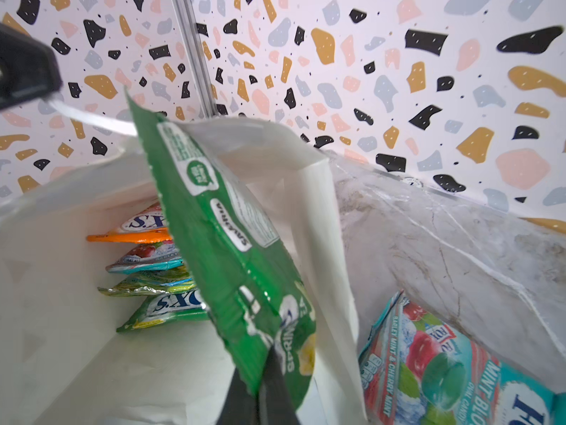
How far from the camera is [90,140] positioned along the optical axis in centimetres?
50.2

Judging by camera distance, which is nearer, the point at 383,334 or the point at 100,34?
the point at 383,334

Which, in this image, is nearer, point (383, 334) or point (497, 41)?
point (383, 334)

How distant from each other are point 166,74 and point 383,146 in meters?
0.551

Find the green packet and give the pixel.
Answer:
(224, 239)

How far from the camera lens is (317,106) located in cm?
52.0

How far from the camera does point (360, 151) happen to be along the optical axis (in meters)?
0.523

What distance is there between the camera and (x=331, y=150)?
1.842 ft

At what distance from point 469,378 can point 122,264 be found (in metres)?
0.350

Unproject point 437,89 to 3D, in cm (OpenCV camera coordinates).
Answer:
(23.2, -17.5, 38.9)

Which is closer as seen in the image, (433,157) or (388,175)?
(433,157)

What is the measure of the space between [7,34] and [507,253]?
50.5 centimetres

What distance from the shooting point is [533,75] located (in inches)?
12.89

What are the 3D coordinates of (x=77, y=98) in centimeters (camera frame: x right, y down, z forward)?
(-43.7, -22.7, 45.7)

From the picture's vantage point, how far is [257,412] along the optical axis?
0.062 metres

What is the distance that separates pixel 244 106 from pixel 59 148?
0.441 meters

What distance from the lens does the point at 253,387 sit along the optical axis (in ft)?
0.216

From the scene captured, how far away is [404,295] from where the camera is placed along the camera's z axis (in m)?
0.300
